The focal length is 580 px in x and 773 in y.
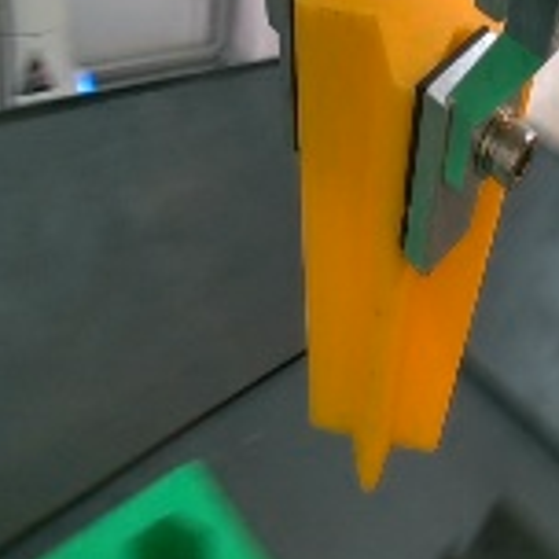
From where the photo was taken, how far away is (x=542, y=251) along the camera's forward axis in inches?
22.80

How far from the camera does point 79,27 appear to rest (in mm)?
963

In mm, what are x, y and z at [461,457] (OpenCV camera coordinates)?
(166, 122, 511)

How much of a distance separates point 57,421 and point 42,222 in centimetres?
10.8

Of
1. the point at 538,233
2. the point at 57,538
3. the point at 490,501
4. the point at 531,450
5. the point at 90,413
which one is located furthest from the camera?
the point at 538,233

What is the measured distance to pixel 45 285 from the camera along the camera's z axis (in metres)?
0.431

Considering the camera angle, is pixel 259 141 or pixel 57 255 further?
pixel 259 141

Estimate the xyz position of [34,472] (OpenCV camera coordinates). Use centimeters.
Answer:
(-16.8, 10.0, 41.3)

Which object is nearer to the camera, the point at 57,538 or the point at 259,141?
the point at 57,538

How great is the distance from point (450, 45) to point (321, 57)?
0.096ft

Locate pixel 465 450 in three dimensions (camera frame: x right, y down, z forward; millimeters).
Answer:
(172, 119, 516)

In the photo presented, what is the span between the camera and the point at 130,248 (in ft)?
1.546

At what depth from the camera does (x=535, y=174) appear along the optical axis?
60.5 cm

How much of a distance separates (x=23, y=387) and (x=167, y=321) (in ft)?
0.370

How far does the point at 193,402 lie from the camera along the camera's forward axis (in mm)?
488

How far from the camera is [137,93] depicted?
19.35 inches

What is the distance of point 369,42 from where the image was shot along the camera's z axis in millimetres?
126

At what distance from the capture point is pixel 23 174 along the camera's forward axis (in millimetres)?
431

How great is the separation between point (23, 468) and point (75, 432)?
3.8 centimetres

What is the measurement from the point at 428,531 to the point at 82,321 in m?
0.296

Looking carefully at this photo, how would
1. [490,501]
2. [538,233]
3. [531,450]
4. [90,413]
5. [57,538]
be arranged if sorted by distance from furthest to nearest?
1. [538,233]
2. [531,450]
3. [490,501]
4. [90,413]
5. [57,538]

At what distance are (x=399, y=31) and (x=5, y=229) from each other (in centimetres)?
36.7
